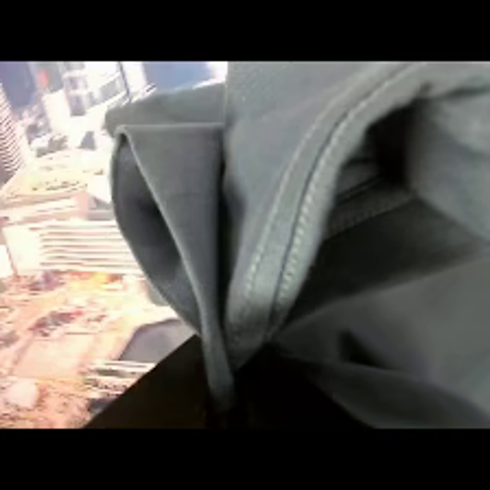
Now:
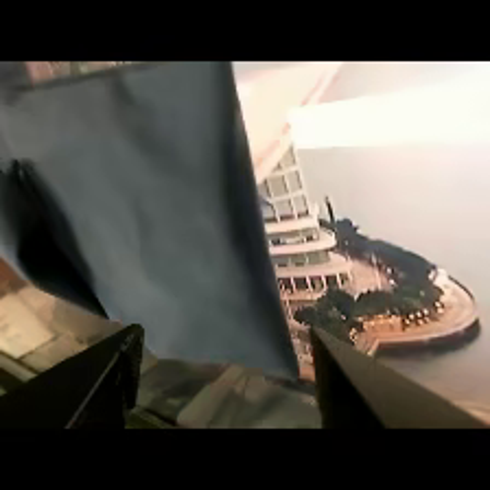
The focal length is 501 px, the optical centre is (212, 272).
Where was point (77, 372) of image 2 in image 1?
on the gripper
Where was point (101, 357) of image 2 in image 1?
on the gripper
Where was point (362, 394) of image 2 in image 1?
on the gripper
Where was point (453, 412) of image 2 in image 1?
on the gripper
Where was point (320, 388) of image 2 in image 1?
on the gripper
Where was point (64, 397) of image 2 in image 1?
on the gripper
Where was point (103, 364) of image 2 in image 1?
on the gripper
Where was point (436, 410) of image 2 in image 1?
on the gripper
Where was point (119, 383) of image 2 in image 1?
on the gripper
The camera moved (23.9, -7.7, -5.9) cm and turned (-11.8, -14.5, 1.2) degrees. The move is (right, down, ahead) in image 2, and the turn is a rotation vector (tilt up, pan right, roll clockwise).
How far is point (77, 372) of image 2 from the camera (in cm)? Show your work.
Same point in image 1: it moves with the camera, so can't triangulate
Depth ≈ 12.3 cm
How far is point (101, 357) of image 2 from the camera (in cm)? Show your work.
Same point in image 1: it moves with the camera, so can't triangulate
Depth ≈ 13.4 cm
